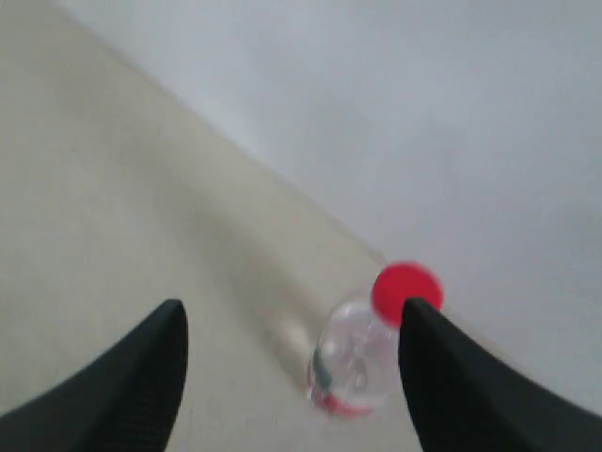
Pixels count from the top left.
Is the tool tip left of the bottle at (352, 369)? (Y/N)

Y

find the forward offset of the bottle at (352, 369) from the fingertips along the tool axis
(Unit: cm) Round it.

Roughly 13 centimeters ahead of the tips.

